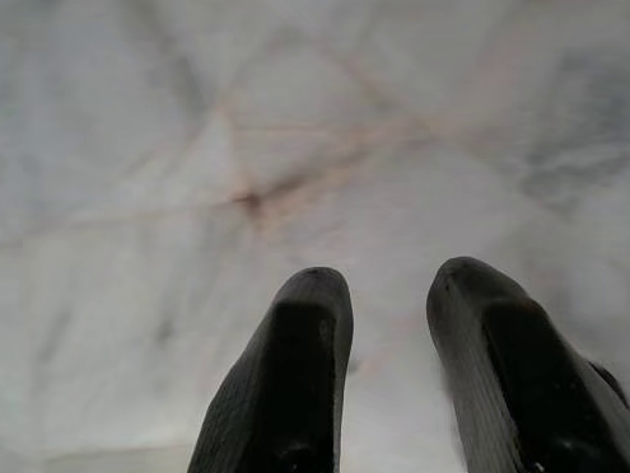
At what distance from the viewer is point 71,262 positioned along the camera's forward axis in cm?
82.2

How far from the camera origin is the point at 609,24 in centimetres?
71.9

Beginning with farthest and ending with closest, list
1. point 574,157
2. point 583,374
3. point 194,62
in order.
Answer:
point 194,62
point 574,157
point 583,374

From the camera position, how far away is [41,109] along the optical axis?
2.814 ft

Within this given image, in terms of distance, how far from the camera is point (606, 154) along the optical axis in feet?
2.092

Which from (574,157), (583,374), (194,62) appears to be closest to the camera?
(583,374)

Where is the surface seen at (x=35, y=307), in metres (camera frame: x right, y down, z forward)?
(-0.436, 0.111, 0.835)

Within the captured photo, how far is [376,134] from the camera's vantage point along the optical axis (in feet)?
2.306

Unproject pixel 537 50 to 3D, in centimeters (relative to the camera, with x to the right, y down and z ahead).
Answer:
(31.6, -26.5, 71.4)

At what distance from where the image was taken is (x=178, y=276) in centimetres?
75.5

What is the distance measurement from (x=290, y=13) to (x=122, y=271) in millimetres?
458

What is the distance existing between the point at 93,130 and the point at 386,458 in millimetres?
651

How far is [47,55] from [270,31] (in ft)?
1.217

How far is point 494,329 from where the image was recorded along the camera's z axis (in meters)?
0.066

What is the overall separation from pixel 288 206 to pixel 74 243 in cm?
35.7

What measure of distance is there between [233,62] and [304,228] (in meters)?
0.282

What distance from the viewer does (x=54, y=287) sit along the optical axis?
0.827m

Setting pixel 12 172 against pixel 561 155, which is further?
pixel 12 172

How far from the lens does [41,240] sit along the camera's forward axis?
840 millimetres

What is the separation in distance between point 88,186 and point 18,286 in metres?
0.197

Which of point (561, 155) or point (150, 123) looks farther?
point (150, 123)

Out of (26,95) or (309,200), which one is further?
(26,95)

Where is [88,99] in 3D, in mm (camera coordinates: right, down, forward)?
(-353, -213, 838)
